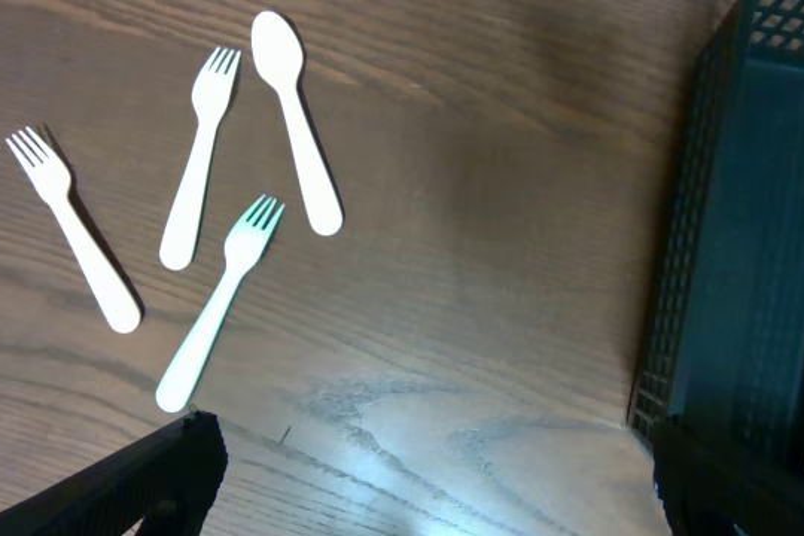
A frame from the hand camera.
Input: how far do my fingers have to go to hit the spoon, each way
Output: 10.8cm to the left, 6.2cm up, 29.8cm forward
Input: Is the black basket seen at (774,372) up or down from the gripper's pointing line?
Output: down
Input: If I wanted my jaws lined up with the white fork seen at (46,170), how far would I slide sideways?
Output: 27.3cm to the left
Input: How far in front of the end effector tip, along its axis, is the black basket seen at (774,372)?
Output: 17.5cm
